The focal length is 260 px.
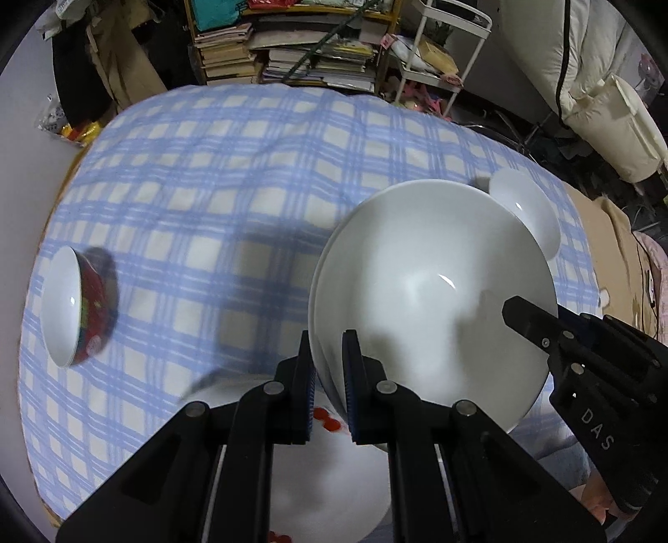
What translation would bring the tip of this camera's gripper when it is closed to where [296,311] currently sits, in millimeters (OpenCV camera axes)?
(-27, -3, 74)

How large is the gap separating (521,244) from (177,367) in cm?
26.7

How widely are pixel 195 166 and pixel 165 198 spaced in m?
0.049

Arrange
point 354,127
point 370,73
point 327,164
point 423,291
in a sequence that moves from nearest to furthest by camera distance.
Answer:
1. point 423,291
2. point 327,164
3. point 354,127
4. point 370,73

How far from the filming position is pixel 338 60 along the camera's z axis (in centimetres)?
70.7

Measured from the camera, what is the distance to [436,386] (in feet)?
0.463

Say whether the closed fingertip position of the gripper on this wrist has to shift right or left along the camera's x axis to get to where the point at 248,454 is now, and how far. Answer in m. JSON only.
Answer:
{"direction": "left", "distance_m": 0.020}

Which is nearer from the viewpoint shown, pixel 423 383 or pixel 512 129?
pixel 423 383

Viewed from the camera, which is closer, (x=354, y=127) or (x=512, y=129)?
(x=354, y=127)

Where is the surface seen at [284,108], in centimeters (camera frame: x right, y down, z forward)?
(-5.8, -20.8, 27.9)

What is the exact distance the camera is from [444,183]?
0.122 metres

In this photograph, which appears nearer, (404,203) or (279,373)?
(279,373)

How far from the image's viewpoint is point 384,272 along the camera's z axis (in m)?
0.151

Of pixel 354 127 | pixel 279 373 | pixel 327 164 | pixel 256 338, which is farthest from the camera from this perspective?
pixel 354 127

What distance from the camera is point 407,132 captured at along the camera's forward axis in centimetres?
28.7

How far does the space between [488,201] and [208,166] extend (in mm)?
265

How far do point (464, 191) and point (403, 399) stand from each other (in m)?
0.111

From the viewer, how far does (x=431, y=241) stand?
14.8 cm

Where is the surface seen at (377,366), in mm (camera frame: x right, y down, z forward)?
(17, 35, 90)

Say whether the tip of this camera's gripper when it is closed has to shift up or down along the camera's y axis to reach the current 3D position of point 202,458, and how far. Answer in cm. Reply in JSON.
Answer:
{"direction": "down", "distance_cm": 1.6}

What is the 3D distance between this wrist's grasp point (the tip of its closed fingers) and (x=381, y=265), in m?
0.052

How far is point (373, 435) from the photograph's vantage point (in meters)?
0.064

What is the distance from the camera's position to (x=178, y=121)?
0.263 m

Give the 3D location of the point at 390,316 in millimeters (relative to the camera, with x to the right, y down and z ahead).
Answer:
(36, 27, 154)

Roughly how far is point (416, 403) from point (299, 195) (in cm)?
20.3

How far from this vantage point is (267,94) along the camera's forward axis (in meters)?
0.289

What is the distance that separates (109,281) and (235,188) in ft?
0.541
